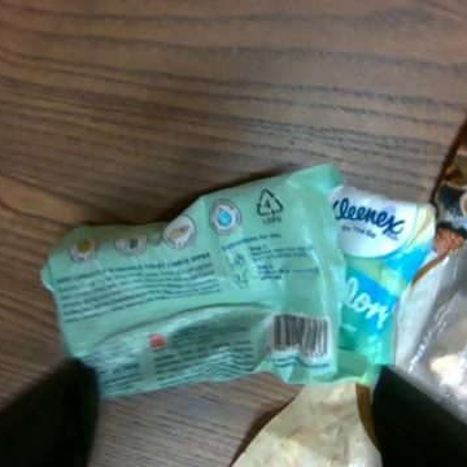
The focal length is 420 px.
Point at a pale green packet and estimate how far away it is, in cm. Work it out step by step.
Location: (199, 297)
Edge pixels: (58, 310), (343, 271)
Size in the image = √((343 − 58)² + (310 − 271)²) = 288 px
Actual size ≈ 10.9 cm
Depth = focal length × actual size / size in the image = 420 × 10.9 / 288 = 15.9 cm
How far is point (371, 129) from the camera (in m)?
0.183
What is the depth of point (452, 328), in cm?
17.3
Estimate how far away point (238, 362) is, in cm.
15.8
